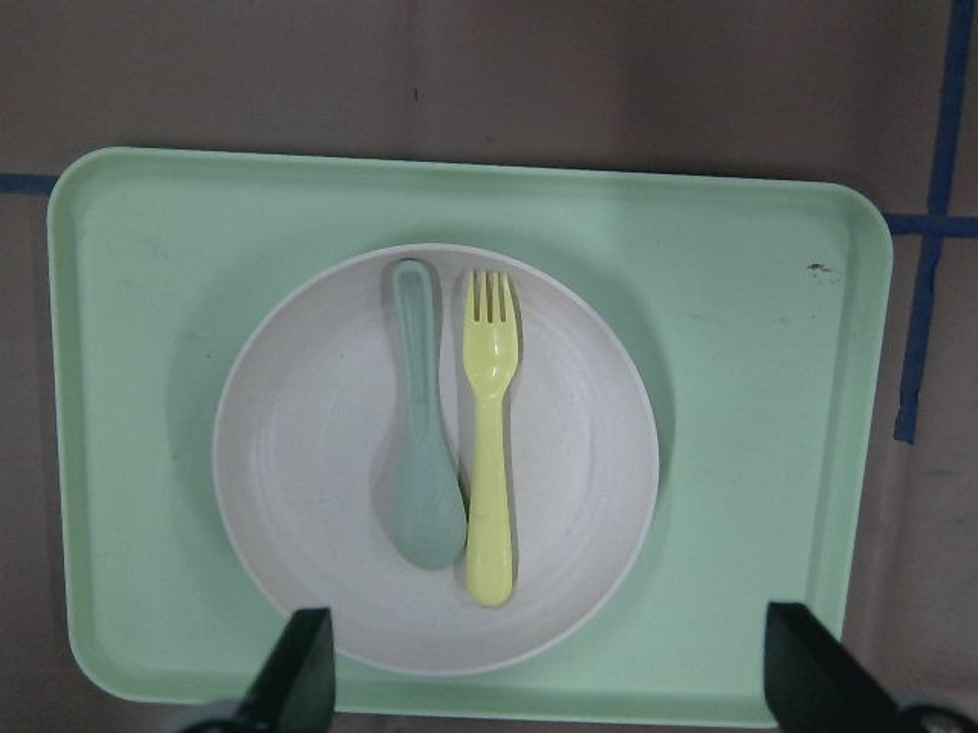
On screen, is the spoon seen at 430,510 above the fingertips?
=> Yep.
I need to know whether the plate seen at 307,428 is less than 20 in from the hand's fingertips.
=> Yep.
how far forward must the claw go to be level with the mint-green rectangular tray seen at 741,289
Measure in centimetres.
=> Approximately 18.3 cm.
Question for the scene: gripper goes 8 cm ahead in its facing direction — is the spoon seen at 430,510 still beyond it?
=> Yep.
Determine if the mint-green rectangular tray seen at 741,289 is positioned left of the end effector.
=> Nope.
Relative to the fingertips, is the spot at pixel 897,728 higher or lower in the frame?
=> Lower.
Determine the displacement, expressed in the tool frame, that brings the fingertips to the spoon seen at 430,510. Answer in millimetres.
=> Left by 42 mm / down by 32 mm / forward by 180 mm.
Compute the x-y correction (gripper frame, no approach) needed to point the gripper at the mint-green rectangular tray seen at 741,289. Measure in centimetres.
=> Right by 10.5 cm / up by 7.4 cm.
